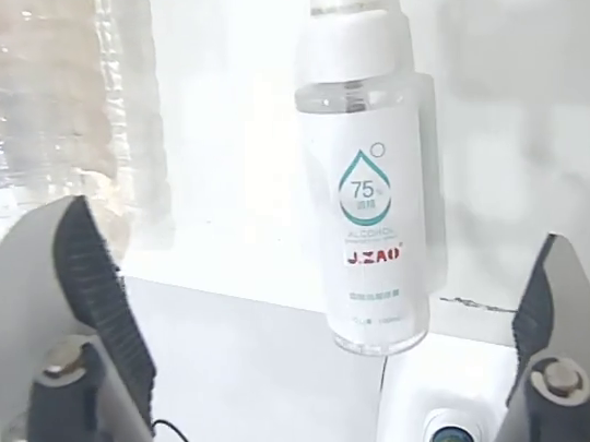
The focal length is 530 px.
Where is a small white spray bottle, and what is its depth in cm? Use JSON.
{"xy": [366, 143], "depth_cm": 14.9}
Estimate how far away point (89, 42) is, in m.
0.192
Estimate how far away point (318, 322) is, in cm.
96.4
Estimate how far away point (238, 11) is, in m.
0.185
